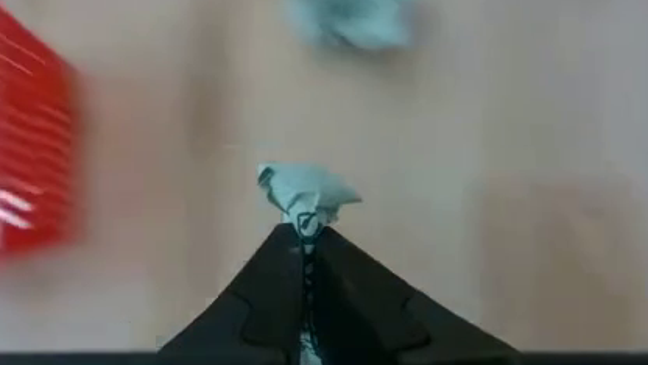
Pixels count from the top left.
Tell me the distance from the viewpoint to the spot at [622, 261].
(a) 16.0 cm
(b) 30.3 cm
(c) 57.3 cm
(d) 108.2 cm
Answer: (a) 16.0 cm
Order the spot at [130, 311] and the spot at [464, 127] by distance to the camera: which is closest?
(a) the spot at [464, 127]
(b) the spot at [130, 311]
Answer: (a) the spot at [464, 127]
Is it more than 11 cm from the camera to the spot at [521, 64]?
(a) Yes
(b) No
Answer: (a) Yes
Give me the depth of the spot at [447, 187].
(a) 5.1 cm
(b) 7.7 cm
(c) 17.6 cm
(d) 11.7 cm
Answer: (c) 17.6 cm
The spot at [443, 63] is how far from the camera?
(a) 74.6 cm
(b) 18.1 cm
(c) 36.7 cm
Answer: (b) 18.1 cm
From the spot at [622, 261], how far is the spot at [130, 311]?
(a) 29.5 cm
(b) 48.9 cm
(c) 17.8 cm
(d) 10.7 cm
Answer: (c) 17.8 cm
